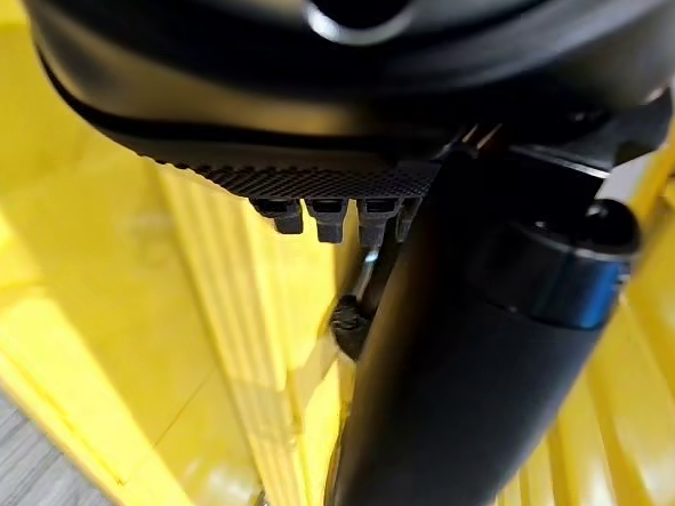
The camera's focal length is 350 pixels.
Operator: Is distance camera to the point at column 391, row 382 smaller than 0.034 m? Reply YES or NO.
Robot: NO
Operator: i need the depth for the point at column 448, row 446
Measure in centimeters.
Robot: about 7.3 cm
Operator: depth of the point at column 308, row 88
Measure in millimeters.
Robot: about 54 mm
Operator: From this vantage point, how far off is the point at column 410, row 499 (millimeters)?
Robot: about 83 mm
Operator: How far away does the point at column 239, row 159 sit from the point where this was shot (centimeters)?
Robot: about 6.9 cm
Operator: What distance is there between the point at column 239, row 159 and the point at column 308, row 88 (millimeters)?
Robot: about 23 mm
